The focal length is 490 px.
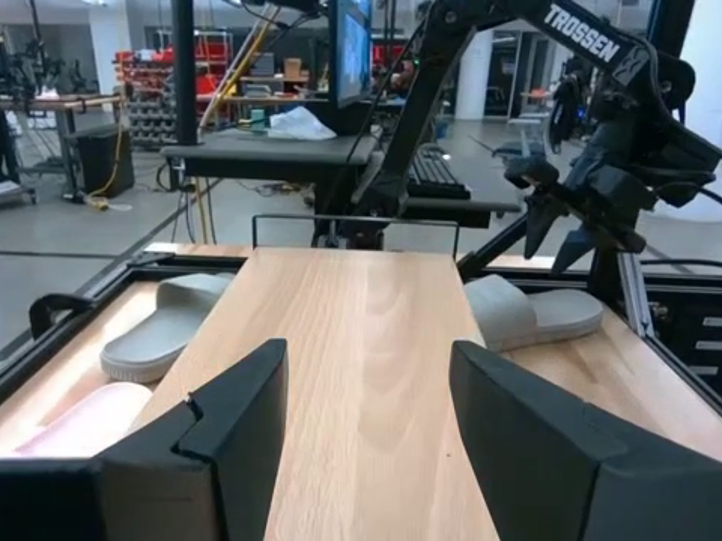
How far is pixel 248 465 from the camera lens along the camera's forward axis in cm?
7.1

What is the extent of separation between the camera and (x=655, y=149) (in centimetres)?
58.0

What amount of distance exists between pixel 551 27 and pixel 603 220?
232 millimetres

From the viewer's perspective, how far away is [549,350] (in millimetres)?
635

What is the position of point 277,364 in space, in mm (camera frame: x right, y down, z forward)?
(-16, 18, 90)

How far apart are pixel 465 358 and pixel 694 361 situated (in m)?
0.926

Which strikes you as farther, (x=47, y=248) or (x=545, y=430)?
(x=47, y=248)

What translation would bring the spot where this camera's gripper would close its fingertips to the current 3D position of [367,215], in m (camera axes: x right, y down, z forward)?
(0.006, -0.100, 0.609)

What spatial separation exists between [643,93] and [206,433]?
645 millimetres

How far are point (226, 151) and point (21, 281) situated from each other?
2143 millimetres

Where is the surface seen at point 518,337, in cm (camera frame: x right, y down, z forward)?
(20.0, 8.6, 64.0)

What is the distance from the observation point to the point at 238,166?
103.8cm

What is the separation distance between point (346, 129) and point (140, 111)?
137.18 inches

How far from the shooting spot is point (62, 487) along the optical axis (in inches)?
1.32

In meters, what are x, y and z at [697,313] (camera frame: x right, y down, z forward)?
(0.539, 0.069, 0.816)

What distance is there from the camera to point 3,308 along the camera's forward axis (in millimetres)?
2241

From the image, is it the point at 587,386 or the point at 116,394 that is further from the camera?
the point at 587,386

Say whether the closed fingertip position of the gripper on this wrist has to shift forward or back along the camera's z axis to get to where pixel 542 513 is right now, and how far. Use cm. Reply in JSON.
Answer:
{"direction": "back", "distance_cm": 3.8}

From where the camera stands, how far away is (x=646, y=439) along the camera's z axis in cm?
6.6

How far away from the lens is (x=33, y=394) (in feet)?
1.517

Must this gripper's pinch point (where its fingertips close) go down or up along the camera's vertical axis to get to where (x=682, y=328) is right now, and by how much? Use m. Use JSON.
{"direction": "down", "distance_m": 0.075}

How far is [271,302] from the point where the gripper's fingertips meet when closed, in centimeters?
26.8

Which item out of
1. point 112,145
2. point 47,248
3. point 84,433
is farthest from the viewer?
point 112,145

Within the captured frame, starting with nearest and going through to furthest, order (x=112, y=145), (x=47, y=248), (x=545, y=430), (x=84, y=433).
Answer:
(x=545, y=430), (x=84, y=433), (x=47, y=248), (x=112, y=145)

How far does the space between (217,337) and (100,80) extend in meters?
4.919

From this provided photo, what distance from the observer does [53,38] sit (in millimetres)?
4017

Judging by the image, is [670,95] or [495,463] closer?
[495,463]
